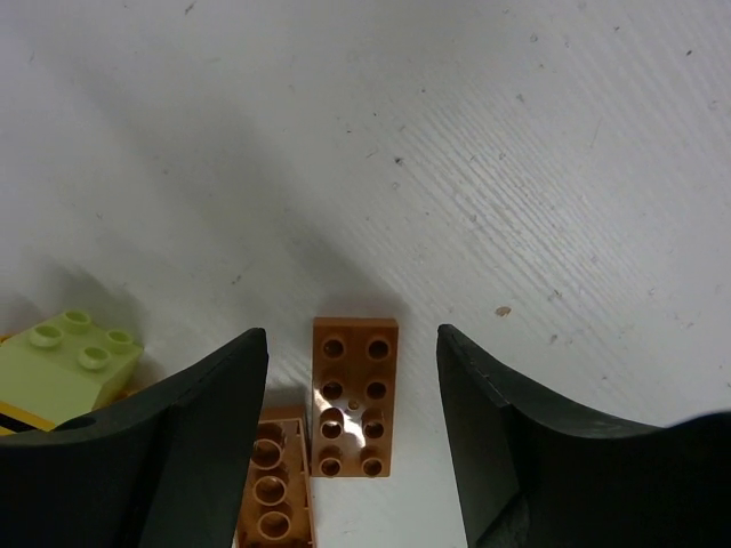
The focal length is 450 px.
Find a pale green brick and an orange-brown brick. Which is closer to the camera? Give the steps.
Pale green brick: at (64, 368), depth ≈ 13.8 cm
Orange-brown brick: at (354, 348), depth ≈ 16.6 cm
Comparison: 13.8 < 16.6
Answer: pale green brick
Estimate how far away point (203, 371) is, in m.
0.10
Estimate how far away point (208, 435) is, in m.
0.09
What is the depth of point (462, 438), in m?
0.11
